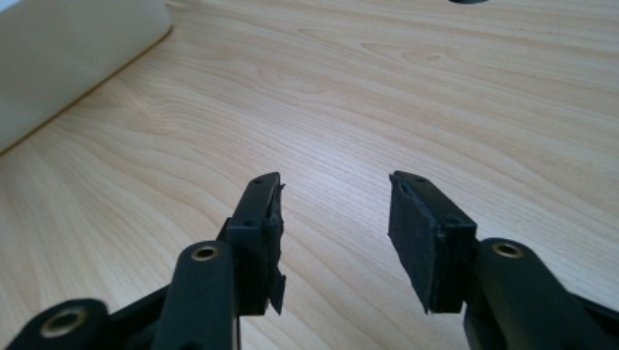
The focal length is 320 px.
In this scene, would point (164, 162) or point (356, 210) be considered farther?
point (164, 162)

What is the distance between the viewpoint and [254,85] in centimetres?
27.2

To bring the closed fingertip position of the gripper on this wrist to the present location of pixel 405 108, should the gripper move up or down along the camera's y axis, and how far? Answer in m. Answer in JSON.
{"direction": "up", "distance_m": 0.051}

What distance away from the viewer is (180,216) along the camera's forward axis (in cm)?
20.8

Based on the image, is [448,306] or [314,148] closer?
[448,306]

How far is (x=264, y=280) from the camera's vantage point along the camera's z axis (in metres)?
0.074

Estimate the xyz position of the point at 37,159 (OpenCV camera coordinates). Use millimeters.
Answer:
(-251, -14, 291)

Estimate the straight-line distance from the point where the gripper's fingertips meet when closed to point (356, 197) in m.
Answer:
0.072

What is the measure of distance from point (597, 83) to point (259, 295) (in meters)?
0.229

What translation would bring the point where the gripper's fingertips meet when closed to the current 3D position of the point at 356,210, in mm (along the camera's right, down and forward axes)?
(18, 14, 65)

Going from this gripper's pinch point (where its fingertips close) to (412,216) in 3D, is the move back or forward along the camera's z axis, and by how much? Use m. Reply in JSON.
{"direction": "back", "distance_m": 0.030}

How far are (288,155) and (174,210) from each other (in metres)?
0.085

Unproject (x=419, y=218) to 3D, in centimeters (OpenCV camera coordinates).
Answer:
(2.7, 1.1, 7.8)

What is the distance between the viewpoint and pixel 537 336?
47mm

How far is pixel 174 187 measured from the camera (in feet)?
0.738

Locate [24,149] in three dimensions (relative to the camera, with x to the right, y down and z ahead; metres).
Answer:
(-0.278, -0.025, 0.307)

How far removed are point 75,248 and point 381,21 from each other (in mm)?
299

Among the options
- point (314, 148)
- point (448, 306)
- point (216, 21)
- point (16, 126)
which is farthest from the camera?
point (216, 21)

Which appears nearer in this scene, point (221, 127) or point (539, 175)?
point (539, 175)

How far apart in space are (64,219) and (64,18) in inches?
7.68

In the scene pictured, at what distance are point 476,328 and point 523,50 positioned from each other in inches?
8.75

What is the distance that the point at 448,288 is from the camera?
0.073 m

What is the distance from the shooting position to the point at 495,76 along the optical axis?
0.210m

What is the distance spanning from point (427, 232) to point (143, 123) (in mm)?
278

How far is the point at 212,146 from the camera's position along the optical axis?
240 millimetres

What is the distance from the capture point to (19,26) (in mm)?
275

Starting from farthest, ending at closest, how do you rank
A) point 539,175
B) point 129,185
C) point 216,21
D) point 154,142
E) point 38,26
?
1. point 216,21
2. point 38,26
3. point 154,142
4. point 129,185
5. point 539,175
